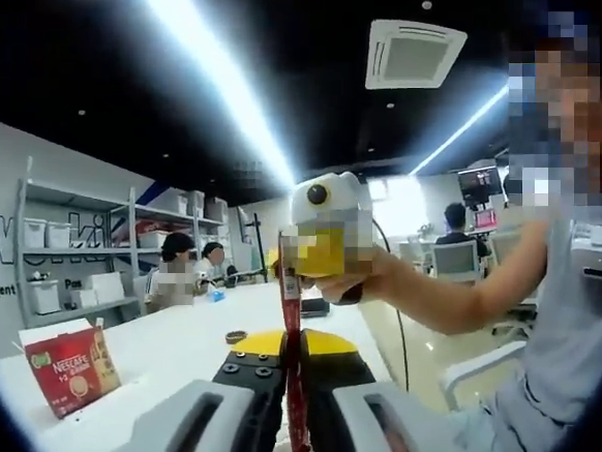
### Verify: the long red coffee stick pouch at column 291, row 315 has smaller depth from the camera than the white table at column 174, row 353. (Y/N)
Y

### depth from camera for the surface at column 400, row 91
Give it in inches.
85.8 inches

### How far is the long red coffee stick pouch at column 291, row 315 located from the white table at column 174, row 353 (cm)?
70.8 centimeters

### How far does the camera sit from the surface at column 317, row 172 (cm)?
493.4 centimeters

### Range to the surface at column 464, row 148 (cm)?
380.6 centimeters

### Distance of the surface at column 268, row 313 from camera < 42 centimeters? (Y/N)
N

